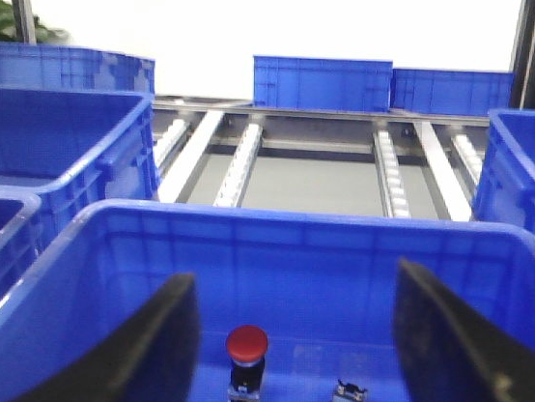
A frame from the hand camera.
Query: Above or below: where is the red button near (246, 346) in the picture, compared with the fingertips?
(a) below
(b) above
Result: a
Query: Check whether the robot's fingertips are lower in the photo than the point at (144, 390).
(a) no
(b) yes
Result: a
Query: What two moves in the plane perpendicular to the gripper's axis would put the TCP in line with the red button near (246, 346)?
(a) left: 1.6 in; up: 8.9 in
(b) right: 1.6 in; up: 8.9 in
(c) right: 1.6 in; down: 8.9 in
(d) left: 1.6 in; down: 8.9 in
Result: d
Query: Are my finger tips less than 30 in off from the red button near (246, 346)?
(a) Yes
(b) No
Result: a
